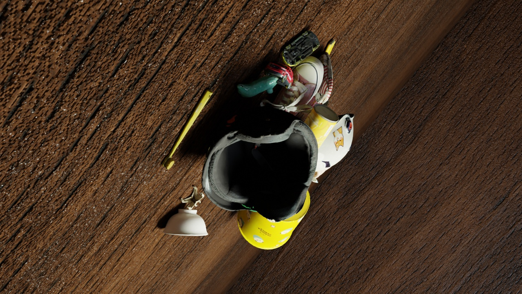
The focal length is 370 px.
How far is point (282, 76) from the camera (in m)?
0.834
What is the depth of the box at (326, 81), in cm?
99.9
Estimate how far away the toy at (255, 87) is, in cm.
81.4
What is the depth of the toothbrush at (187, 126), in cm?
73.8
